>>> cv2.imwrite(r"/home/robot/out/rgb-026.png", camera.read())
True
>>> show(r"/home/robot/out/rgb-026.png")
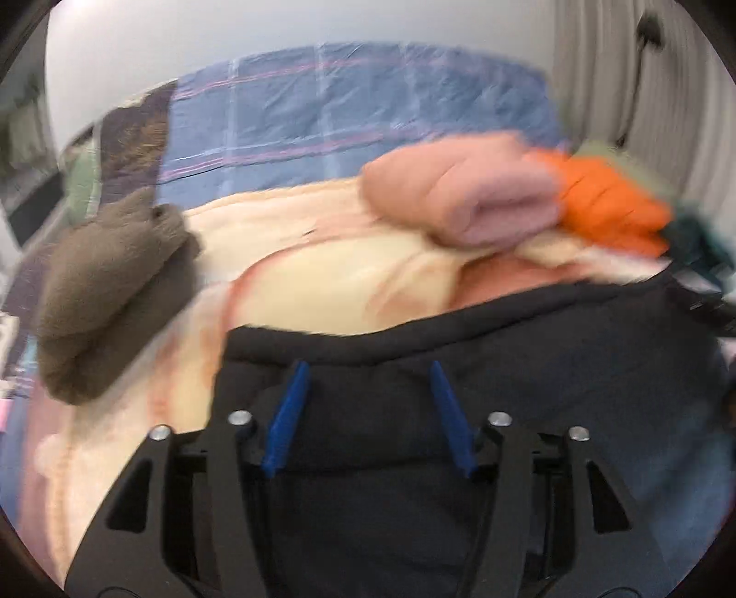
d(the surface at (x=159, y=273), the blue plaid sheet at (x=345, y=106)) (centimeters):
79.2
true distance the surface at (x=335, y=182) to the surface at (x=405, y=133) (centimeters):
37.7
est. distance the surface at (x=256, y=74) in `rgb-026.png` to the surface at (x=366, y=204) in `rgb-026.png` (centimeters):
71.9
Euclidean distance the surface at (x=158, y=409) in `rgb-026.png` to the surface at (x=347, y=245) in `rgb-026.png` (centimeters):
26.0
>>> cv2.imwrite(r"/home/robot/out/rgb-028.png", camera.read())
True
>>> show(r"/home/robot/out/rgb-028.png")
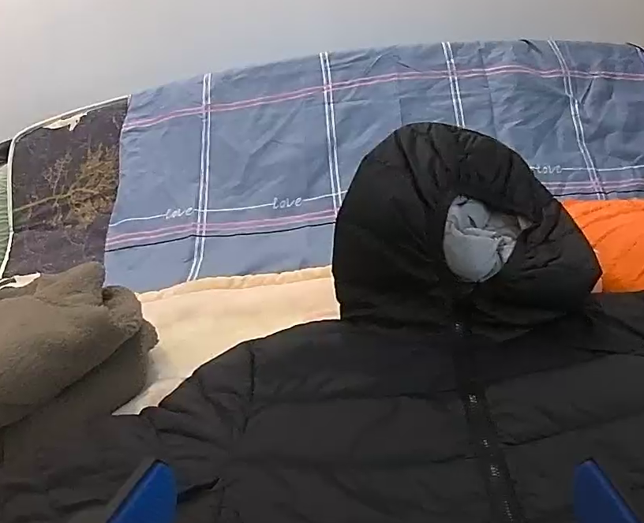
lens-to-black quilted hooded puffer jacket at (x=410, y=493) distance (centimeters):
27.2
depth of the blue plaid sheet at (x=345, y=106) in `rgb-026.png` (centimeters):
75.7
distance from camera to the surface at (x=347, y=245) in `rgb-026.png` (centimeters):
32.2
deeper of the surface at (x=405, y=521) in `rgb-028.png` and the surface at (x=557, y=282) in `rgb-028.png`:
surface at (x=557, y=282) in `rgb-028.png`
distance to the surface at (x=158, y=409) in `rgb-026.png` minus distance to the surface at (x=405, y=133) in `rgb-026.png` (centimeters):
-61.8
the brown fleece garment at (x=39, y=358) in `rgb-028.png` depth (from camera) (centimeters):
39.8
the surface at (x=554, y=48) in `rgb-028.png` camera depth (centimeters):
108.8
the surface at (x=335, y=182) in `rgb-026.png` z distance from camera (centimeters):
58.5
